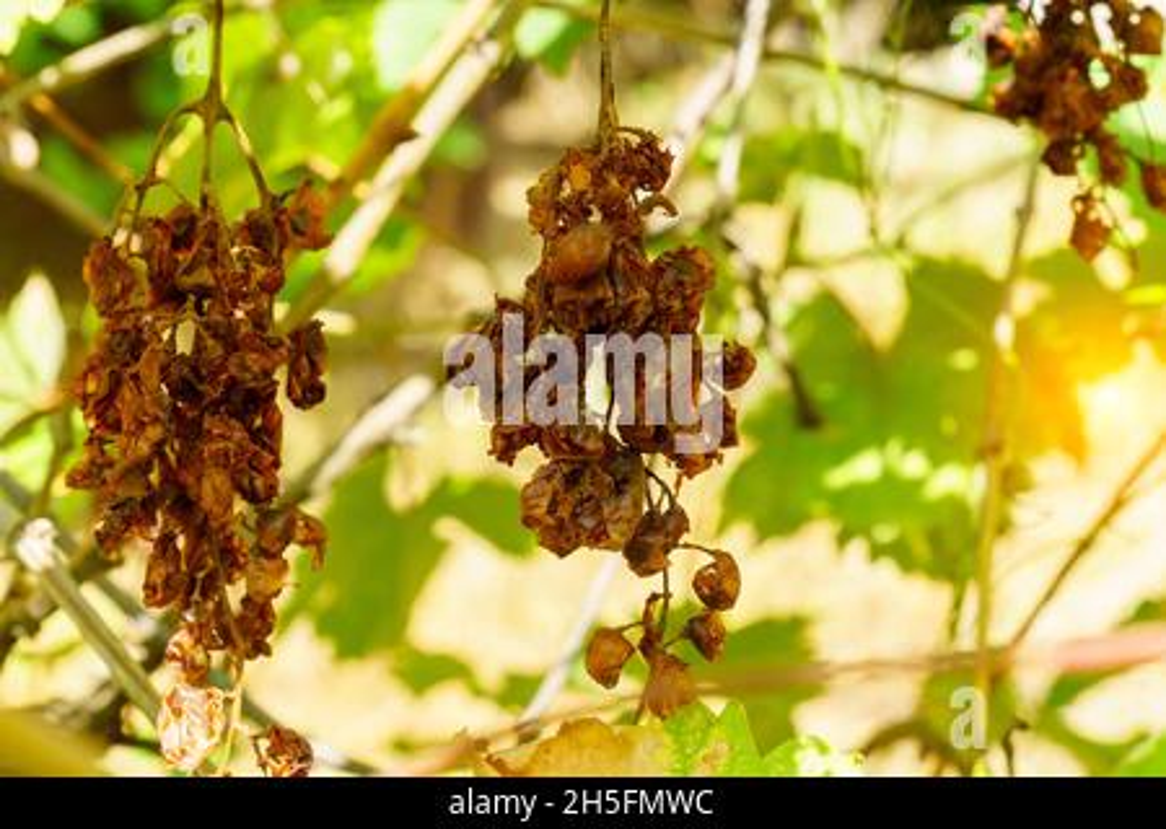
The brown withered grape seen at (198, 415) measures 5.6 cm across.
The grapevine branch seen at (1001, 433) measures 0.7 cm across.
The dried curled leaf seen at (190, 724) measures 1.6 cm across.
